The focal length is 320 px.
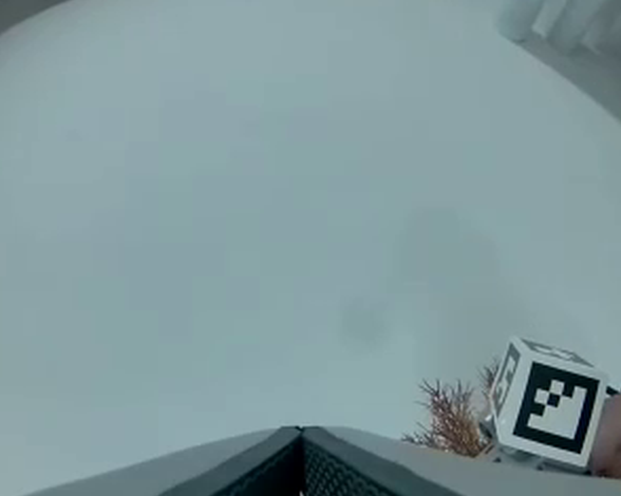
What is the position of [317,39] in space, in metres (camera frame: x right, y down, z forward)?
(0.027, -0.645, 0.897)

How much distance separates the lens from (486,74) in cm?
83.2

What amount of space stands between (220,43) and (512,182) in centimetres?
94.8

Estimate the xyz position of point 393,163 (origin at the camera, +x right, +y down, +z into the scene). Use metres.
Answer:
(0.201, -0.206, 0.755)

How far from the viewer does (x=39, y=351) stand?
0.670 metres

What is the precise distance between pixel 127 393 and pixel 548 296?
3.289ft

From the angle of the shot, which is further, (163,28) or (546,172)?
(163,28)

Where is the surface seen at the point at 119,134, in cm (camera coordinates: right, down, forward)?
(-56.5, -35.1, 84.4)

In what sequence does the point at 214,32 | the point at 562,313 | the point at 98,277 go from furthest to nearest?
the point at 214,32 → the point at 98,277 → the point at 562,313

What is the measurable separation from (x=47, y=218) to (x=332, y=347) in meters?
0.892

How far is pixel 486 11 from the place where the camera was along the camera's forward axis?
0.922 m

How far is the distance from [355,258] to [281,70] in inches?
23.27

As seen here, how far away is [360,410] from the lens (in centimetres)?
59.8

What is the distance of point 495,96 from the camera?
807 mm

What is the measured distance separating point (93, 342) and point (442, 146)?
3.274 ft

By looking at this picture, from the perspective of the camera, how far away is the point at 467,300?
64.9cm

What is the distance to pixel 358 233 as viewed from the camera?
70.7 cm

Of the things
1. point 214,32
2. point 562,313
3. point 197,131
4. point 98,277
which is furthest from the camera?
point 214,32

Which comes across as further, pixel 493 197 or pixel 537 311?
pixel 493 197

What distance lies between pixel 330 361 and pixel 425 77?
0.803m

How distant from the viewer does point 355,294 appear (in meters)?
0.668

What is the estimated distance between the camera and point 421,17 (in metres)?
0.913

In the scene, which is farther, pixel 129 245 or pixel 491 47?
pixel 491 47
